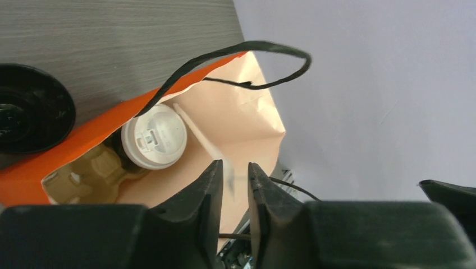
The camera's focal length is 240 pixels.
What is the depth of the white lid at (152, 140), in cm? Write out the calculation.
True size ≈ 8.6 cm
Endpoints: (127, 155), (183, 123)
Size in the image = √((183 - 127)² + (155 - 123)²) = 64 px
Distance = focal length · true size / size in the image = 240 · 8.6 / 64 = 32.2 cm
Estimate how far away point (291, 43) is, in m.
0.69
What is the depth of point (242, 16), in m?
0.73
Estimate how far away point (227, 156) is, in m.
0.32
